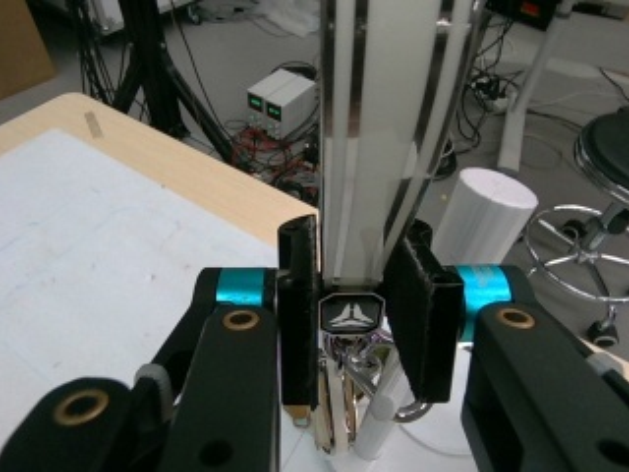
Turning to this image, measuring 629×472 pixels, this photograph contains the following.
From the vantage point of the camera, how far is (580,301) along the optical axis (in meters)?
1.103

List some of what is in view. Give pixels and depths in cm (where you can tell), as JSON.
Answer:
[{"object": "small dark badge", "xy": [346, 317]}, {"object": "white upright stand", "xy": [372, 148]}, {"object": "white cylinder", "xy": [484, 209], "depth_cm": 10.6}]

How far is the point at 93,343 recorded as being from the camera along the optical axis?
1.126 feet

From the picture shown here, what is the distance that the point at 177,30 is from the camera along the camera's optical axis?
2.097m

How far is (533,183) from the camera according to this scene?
144.6 cm

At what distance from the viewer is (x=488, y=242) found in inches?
4.41

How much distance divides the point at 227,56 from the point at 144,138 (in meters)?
1.588

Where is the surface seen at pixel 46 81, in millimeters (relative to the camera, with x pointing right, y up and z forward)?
(-1142, 657, 1777)

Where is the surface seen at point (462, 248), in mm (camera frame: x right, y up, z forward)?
(37, -3, 107)

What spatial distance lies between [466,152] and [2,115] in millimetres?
1773

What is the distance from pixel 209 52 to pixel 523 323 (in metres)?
2.154

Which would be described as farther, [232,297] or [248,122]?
[248,122]

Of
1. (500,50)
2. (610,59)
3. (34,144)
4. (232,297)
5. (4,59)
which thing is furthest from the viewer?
(500,50)

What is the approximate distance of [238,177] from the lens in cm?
50.9

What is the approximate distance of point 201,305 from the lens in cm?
8.2

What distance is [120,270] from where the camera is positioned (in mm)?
392

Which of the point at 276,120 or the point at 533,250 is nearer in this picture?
the point at 533,250

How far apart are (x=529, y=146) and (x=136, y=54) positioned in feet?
4.518
